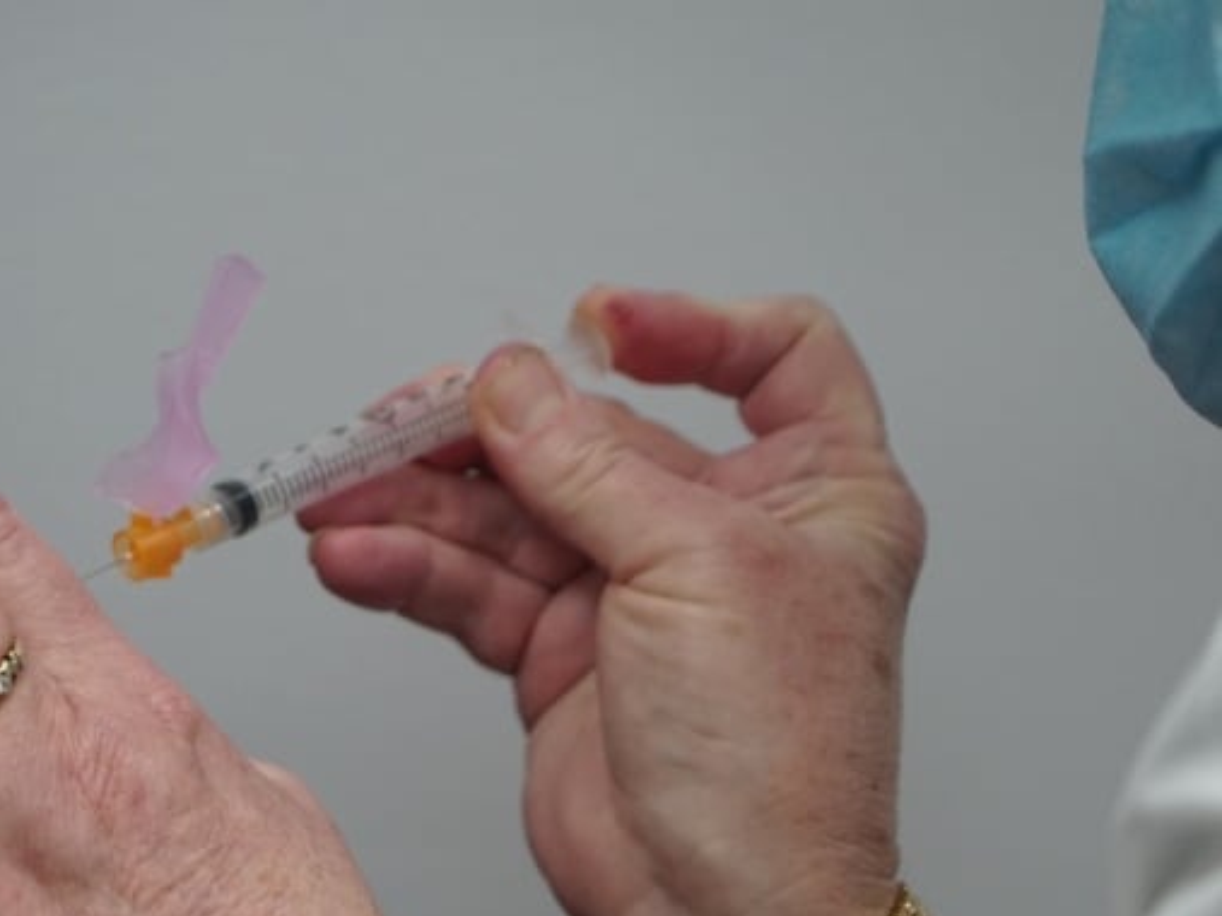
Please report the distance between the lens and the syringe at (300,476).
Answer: 47.8 centimeters.
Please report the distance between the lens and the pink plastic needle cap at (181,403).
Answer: 45.8 centimeters.
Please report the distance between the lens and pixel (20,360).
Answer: 56.8 centimeters.
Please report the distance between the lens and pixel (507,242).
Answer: 59.0 centimeters.
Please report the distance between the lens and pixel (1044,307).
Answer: 59.3 centimeters.
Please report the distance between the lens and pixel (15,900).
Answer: 40.2 centimeters.
